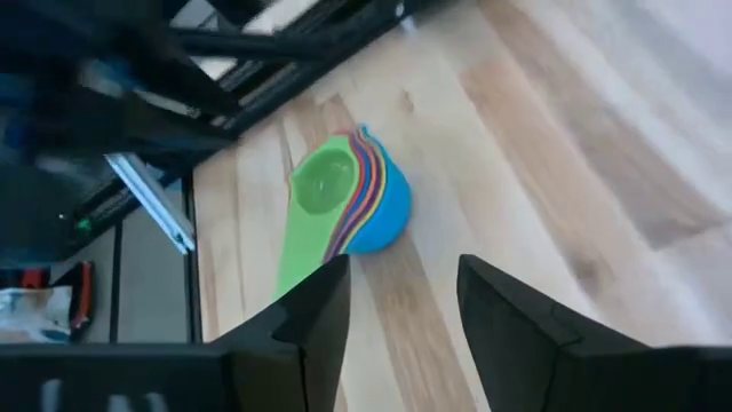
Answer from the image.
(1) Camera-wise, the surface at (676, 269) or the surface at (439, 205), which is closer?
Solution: the surface at (676, 269)
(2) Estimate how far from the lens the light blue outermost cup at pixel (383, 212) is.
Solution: about 25.7 centimetres
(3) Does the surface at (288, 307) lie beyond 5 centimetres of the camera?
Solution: yes
